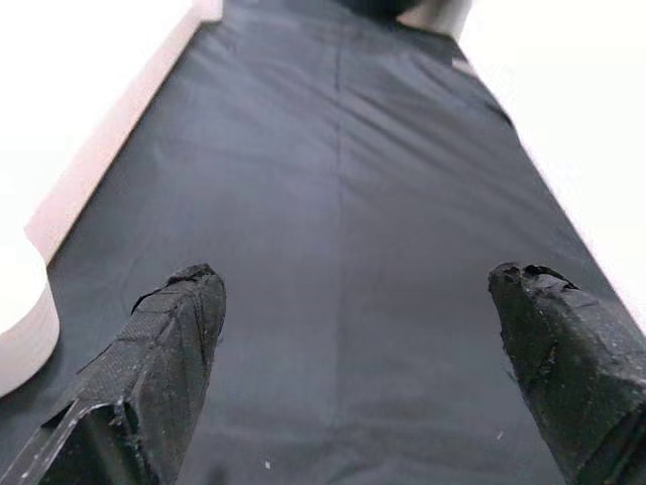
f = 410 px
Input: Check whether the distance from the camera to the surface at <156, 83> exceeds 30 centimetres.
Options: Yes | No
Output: Yes
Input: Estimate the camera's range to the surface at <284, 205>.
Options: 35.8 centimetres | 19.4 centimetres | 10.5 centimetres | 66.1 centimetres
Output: 35.8 centimetres
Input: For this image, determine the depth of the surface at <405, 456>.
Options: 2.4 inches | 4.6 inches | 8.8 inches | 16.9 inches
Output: 8.8 inches
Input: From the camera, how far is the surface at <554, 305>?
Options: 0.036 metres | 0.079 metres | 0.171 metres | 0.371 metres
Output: 0.079 metres
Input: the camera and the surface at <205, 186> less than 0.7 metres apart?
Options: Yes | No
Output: Yes
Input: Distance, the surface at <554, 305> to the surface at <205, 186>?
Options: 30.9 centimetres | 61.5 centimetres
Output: 30.9 centimetres
